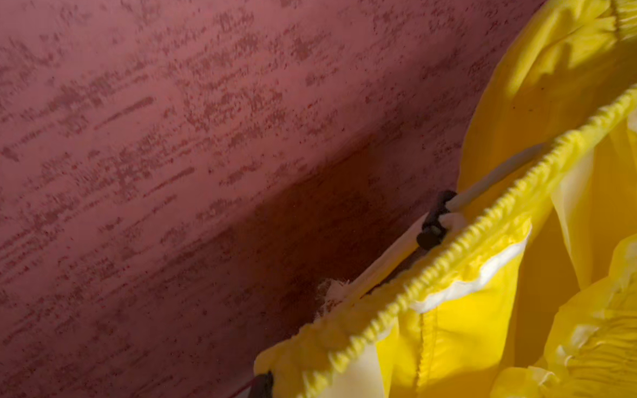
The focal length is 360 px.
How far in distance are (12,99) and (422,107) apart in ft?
1.599

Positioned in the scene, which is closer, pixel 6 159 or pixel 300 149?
pixel 6 159

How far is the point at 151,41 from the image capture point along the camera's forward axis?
32.8cm

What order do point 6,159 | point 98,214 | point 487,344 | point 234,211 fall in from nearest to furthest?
1. point 487,344
2. point 6,159
3. point 98,214
4. point 234,211

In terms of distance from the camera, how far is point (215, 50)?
361 millimetres

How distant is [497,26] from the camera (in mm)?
538

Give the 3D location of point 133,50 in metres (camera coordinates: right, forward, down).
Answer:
(-0.177, 0.324, -0.133)

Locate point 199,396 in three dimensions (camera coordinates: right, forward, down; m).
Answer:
(-0.199, 0.596, 0.304)

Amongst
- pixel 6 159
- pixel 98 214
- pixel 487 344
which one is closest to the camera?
pixel 487 344

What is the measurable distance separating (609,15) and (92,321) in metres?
0.547

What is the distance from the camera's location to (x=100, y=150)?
35.1 centimetres

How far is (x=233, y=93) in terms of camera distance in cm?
39.1

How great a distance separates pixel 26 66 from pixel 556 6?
0.392 m

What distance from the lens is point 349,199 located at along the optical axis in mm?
551

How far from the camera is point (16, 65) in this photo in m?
0.286

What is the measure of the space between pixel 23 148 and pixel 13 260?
0.122m

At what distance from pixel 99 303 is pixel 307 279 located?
11.74 inches

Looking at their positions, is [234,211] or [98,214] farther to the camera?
[234,211]

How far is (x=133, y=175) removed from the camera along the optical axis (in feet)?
1.241

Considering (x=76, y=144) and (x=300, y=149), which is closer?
(x=76, y=144)

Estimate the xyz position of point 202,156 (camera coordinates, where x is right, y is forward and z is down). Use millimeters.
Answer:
(-135, 406, -46)

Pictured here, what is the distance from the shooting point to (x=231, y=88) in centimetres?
38.7

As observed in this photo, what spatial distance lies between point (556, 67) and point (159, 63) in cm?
32.0
